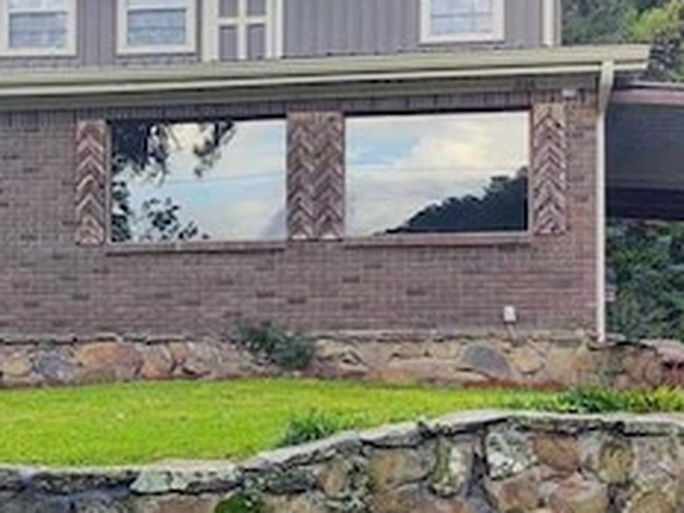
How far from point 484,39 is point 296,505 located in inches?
471

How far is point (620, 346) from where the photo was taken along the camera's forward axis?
1391 centimetres

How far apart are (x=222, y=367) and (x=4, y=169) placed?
2829mm

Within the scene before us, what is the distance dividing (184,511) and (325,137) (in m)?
7.18

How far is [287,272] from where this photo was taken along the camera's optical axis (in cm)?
1441

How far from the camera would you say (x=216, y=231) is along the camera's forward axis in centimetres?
1464

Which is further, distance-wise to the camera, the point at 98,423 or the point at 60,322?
the point at 60,322

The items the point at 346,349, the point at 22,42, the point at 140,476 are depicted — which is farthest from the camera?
the point at 22,42

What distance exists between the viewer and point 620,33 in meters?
37.2

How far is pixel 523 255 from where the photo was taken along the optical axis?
1415 centimetres

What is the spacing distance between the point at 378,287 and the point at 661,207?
10.5m

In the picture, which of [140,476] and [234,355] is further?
[234,355]

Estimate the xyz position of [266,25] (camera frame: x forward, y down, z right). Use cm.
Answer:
(1893, -280, -91)

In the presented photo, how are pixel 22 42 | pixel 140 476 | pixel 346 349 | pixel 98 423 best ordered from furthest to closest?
pixel 22 42 → pixel 346 349 → pixel 98 423 → pixel 140 476

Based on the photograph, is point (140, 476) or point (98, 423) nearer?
point (140, 476)

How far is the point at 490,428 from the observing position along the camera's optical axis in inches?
309

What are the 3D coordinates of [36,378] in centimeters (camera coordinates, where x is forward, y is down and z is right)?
(1412, 111, -276)

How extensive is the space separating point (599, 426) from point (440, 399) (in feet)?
12.8

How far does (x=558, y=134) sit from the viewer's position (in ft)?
46.1

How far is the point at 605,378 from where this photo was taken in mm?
13836

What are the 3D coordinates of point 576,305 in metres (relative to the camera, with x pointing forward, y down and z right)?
(14.10, 0.42, 2.05)

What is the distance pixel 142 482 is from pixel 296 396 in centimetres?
437

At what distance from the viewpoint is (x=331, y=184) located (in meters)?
14.3
